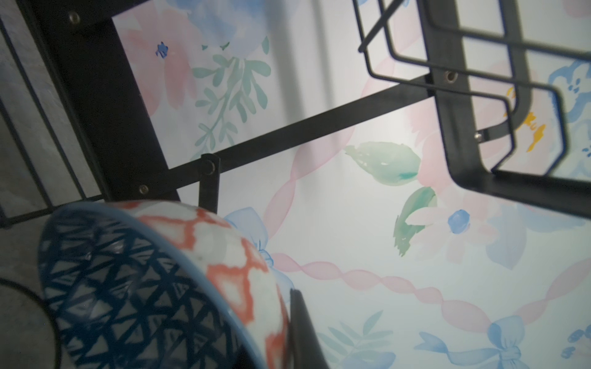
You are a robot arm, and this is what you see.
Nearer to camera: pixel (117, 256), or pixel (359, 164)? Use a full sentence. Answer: From the camera's viewpoint, the closer of pixel (117, 256) and pixel (359, 164) is pixel (117, 256).
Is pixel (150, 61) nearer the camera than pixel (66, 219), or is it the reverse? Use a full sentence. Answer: Looking at pixel (150, 61) and pixel (66, 219), what sits nearer the lens is pixel (66, 219).
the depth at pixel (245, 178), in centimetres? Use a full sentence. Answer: In camera coordinates, pixel (245, 178) has a depth of 23.8cm.
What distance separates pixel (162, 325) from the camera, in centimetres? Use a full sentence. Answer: Pixel (162, 325) sits 11.3cm from the camera.
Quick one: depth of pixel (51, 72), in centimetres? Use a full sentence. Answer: Pixel (51, 72) has a depth from the camera of 11.7cm.
